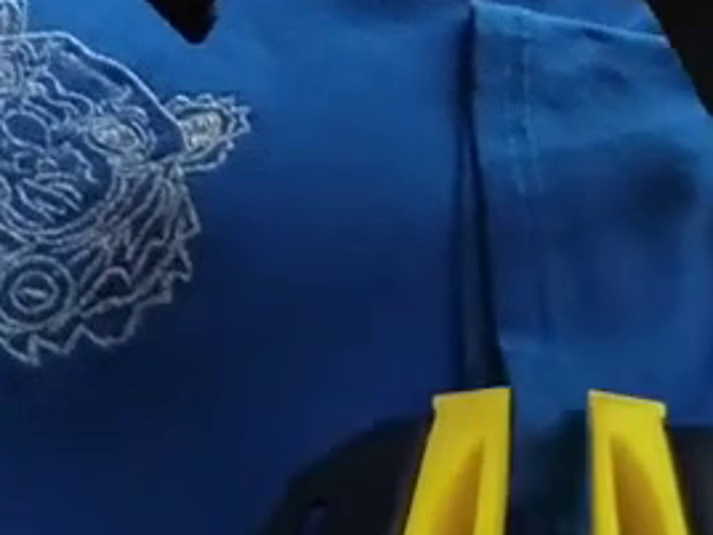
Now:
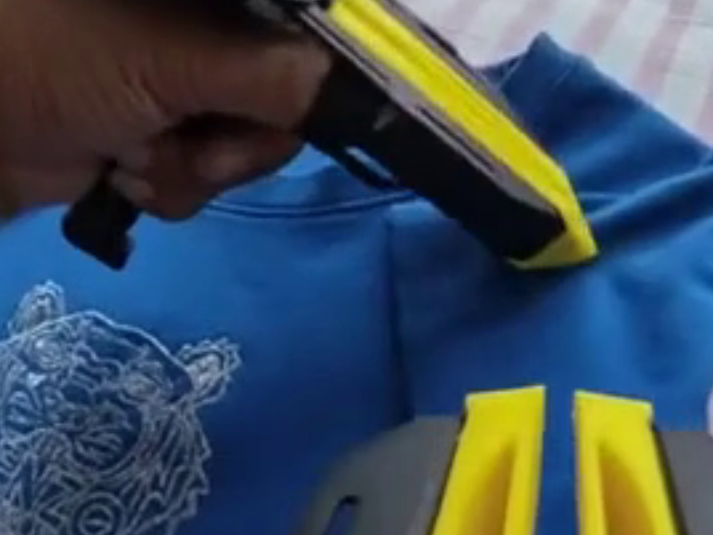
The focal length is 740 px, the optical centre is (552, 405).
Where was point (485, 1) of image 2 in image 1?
out of view
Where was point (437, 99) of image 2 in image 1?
moved
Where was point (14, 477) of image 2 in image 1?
out of view
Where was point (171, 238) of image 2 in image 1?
out of view
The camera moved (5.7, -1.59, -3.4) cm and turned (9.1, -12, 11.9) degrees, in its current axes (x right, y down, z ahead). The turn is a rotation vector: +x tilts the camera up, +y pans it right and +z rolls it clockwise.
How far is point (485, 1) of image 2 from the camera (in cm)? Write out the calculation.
Match in image 1: out of view, so can't triangulate
Estimated depth ~ 35.2 cm
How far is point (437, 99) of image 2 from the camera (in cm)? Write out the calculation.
Match in image 1: it moved, so can't triangulate
Estimated depth ~ 19.3 cm
